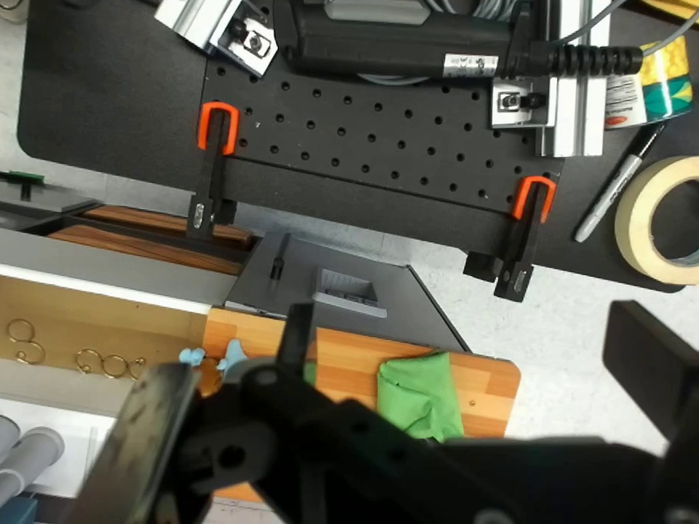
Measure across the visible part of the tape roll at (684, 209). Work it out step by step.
Actual size: about 13.3 cm
Opposite edges: (684, 157), (684, 284)
Apparent size = 284 - 157 = 127 px
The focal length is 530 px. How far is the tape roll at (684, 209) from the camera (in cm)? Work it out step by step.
Distance from the camera = focal length * actual size / apparent size = 530 * 13.3 / 127 = 55.5 cm
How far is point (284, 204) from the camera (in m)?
0.53
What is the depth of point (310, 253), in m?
1.06
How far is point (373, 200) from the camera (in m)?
0.53
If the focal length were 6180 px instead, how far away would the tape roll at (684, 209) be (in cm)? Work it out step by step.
Distance from the camera = focal length * actual size / apparent size = 6180 * 13.3 / 127 = 647.2 cm
